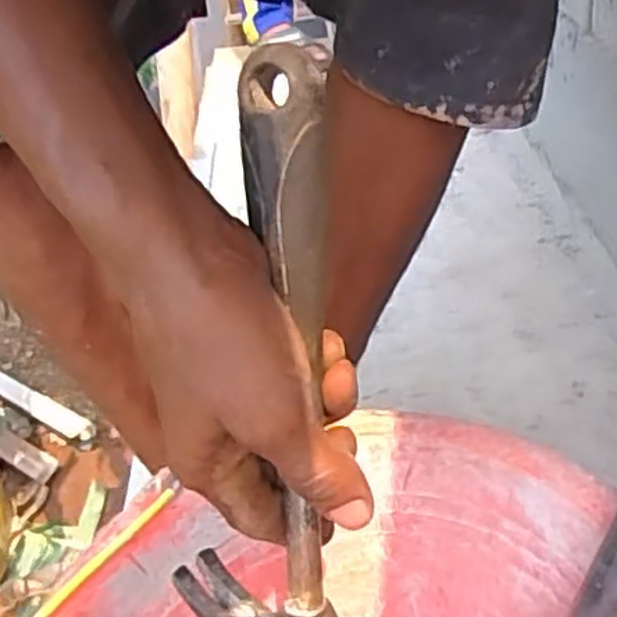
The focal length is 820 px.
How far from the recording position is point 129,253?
260 millimetres

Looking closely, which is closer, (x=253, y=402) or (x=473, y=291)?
(x=253, y=402)

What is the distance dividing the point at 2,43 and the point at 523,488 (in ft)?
0.99

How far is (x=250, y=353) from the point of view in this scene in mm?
255

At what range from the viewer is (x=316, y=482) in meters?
0.27

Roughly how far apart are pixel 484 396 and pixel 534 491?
1.159ft

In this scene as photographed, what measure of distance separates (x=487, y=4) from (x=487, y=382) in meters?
0.45

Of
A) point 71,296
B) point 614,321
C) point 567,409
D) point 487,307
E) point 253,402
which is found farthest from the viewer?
point 487,307

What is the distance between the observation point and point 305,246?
0.30 m

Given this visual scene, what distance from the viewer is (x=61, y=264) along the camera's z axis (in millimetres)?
413

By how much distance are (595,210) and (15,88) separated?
0.71 m

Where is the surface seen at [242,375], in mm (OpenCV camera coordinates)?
(-20, 21, 255)

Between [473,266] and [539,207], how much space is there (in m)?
0.13

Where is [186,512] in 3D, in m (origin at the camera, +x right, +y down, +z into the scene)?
(-0.062, 0.104, 0.424)

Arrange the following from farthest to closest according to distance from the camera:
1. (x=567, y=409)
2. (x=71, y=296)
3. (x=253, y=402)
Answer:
(x=567, y=409) → (x=71, y=296) → (x=253, y=402)

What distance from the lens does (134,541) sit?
404 millimetres

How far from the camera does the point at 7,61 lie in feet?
0.85

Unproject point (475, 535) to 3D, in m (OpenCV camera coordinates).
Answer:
(0.090, 0.122, 0.439)

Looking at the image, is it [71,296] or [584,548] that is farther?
[71,296]

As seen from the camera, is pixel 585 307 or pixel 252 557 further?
pixel 585 307

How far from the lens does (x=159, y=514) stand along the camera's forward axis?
0.41m

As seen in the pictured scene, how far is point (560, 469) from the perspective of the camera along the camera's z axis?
0.39 m

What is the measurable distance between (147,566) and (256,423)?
7.53 inches
